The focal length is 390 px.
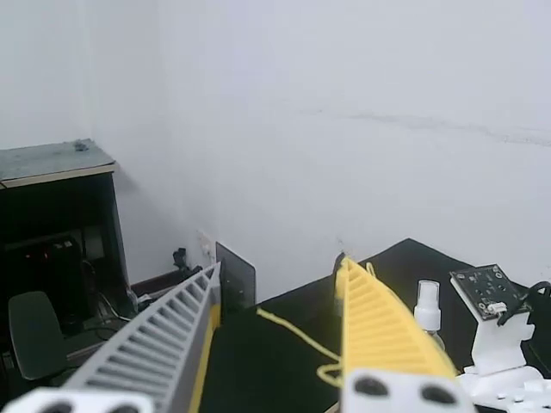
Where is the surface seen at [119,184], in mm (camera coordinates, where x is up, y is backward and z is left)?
(78, -1630, 602)

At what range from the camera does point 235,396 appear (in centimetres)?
45.9

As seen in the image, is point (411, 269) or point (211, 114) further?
point (211, 114)

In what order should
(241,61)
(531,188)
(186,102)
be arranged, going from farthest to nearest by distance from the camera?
1. (186,102)
2. (241,61)
3. (531,188)

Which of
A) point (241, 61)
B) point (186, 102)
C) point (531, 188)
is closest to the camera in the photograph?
point (531, 188)

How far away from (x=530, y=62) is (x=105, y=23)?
1.372 m

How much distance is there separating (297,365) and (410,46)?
20.68 inches

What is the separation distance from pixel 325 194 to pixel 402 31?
381 millimetres

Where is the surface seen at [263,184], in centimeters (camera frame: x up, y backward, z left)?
(5.3, -111.0, 0.1)

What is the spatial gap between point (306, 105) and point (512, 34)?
0.429 metres

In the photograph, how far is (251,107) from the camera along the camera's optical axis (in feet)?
3.460

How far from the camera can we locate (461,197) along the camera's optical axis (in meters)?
0.644

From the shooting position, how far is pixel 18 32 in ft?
4.560

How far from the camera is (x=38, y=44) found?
1.419 metres

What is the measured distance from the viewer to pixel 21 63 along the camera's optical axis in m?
1.429

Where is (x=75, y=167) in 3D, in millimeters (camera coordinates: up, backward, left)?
(137, -1498, 720)

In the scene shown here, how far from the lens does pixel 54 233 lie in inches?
62.60

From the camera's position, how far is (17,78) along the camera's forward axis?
4.746ft

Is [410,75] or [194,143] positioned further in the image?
[194,143]

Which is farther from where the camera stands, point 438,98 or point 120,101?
point 120,101

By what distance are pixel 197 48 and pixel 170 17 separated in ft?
0.681

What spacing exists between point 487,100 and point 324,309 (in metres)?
0.396

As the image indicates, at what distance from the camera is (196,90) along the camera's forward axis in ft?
4.194
